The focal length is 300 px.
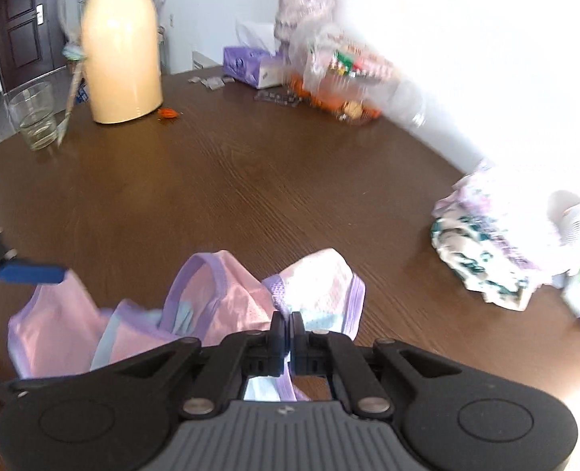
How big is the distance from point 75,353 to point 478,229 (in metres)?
0.39

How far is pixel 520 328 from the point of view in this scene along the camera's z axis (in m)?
0.26

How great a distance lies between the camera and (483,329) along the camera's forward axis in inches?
10.04

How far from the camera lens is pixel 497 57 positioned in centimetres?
33.4

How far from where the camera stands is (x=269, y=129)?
43.8 centimetres

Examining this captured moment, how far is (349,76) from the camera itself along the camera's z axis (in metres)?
0.44

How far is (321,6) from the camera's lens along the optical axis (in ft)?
1.66

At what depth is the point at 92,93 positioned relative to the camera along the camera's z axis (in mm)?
405

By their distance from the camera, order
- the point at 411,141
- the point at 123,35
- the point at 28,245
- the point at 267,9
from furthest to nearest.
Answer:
the point at 267,9
the point at 411,141
the point at 123,35
the point at 28,245

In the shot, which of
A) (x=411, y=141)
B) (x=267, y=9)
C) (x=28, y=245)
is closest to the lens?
(x=28, y=245)

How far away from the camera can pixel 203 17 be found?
3.368ft

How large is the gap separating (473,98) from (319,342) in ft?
1.69

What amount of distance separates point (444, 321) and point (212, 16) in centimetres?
130.8

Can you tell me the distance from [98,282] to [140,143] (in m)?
0.24

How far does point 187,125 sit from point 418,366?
0.46m

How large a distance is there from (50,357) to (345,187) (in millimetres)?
368

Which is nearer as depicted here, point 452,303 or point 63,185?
point 452,303

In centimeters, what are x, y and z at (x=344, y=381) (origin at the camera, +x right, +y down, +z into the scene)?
(1.3, 3.4, 6.4)

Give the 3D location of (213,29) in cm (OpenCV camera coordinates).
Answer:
(-30.8, -85.3, 99.4)

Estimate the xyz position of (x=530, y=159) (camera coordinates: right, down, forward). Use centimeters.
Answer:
(39.1, -12.8, 36.2)

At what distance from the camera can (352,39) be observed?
43.5cm

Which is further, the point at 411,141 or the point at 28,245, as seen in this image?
the point at 411,141

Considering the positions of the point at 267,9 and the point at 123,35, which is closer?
the point at 123,35
